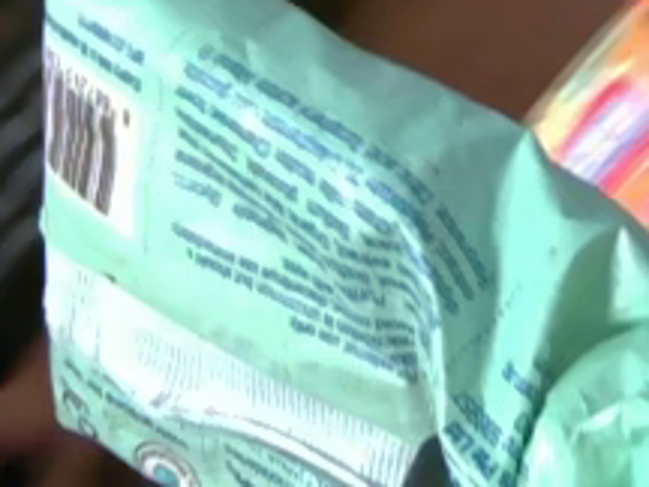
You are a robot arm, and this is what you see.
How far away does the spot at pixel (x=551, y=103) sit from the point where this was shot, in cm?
~39.3 cm.
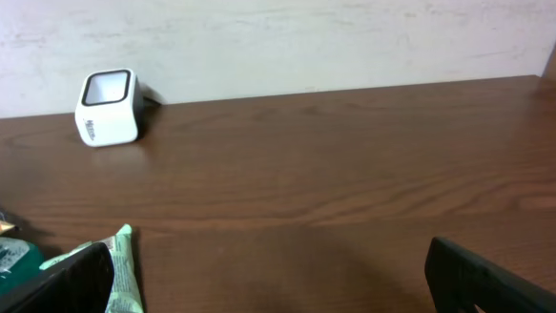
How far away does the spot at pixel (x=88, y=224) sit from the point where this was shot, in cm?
~33.7 cm.
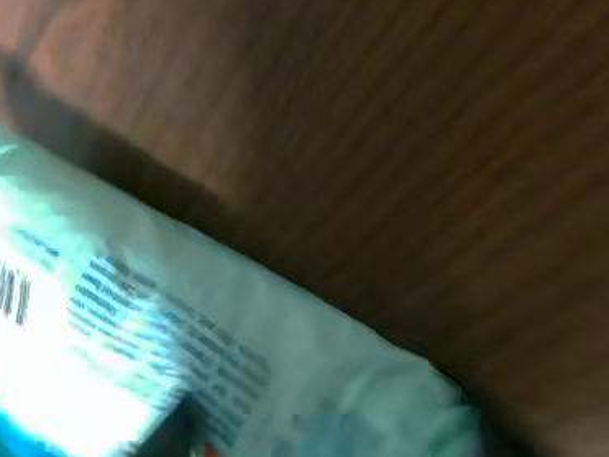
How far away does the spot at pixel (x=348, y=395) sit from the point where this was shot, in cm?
~7.9 cm.
